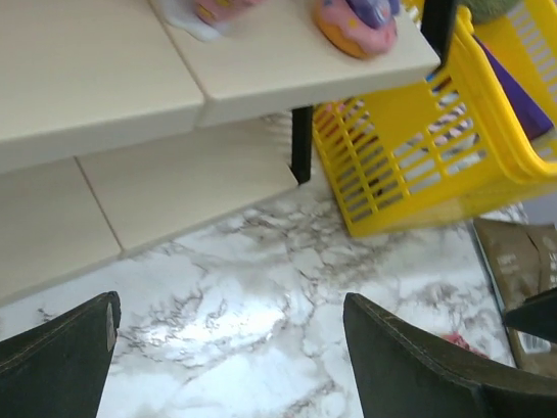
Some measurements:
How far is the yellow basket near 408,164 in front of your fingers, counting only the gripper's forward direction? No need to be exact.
260 millimeters
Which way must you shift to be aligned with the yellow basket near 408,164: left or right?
right
